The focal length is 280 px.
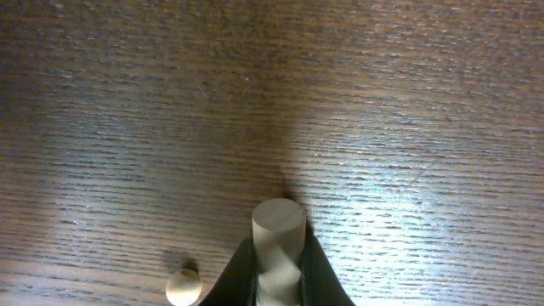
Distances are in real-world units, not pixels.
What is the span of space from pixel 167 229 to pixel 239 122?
0.047 m

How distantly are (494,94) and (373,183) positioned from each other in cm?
4.1

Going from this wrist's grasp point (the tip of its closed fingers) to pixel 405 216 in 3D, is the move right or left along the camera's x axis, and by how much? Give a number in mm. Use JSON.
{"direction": "right", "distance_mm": 46}

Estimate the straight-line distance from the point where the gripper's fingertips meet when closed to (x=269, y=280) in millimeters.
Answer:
13

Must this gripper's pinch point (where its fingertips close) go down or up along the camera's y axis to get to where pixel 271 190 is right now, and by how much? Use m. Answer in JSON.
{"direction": "up", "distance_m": 0.022}

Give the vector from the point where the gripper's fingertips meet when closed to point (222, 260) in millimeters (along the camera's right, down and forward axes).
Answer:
(-17, 5, 6)

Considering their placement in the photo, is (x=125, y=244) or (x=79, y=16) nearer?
(x=79, y=16)

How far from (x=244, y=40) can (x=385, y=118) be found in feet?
0.149

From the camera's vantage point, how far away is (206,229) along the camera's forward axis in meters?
0.096

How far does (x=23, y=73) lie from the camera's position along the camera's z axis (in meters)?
0.077

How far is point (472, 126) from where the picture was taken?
8.0cm

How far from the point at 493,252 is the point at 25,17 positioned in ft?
0.531

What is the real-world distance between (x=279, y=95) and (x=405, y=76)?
1.38 inches

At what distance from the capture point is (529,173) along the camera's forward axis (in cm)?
8.5

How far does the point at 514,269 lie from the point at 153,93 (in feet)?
0.451

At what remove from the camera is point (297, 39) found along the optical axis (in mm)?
72

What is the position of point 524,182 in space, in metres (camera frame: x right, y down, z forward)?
(0.080, 0.010, 0.086)

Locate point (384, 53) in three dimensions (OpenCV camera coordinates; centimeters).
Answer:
(3.1, -2.6, 7.3)

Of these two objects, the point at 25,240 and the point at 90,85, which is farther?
the point at 25,240

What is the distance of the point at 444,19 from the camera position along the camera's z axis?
0.070 meters

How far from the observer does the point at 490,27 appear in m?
0.070

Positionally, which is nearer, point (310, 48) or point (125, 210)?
point (310, 48)

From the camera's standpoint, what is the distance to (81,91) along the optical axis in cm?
7.9

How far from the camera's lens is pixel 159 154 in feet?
0.280

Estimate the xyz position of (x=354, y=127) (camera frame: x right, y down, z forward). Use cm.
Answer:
(2.5, -0.7, 8.1)
